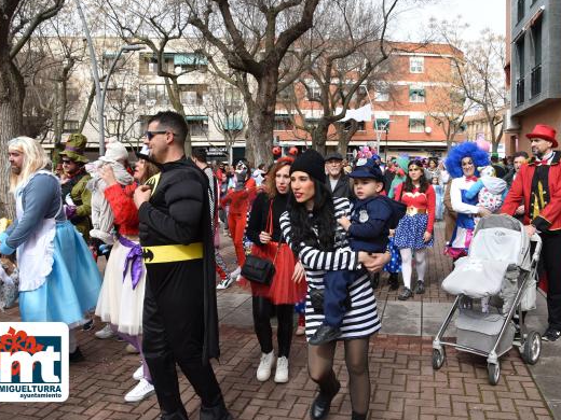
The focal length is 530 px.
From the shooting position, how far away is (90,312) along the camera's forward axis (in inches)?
208

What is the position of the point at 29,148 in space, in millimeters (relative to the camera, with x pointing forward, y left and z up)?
(4329, 2028, 502)

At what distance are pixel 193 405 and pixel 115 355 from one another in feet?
4.83

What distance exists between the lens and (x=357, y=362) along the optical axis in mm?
3221

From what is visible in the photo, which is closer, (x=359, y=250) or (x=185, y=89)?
(x=359, y=250)

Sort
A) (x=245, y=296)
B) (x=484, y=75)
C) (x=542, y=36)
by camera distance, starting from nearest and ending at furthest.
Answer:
(x=245, y=296)
(x=542, y=36)
(x=484, y=75)

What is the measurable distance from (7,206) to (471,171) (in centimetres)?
739

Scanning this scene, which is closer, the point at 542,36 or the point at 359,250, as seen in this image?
the point at 359,250

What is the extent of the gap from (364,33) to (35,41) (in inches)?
568

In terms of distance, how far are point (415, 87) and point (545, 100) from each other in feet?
121

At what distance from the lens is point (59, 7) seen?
43.0 feet

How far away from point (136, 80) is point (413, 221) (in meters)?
34.6

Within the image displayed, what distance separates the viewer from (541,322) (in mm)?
5687

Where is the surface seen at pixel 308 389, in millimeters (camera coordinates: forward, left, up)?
(4223, -220, -1433)

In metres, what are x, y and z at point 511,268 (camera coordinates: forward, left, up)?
(4.37, -1.92, -0.49)

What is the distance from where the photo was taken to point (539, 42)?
63.8 ft

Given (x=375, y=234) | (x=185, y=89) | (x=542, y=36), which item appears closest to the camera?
(x=375, y=234)

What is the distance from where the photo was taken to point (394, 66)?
35987mm

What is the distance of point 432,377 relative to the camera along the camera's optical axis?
4387 mm

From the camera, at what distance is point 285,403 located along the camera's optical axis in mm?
3996

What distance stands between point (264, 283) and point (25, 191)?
2.02 metres

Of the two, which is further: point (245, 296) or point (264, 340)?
point (245, 296)

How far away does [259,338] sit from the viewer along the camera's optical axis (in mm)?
4454
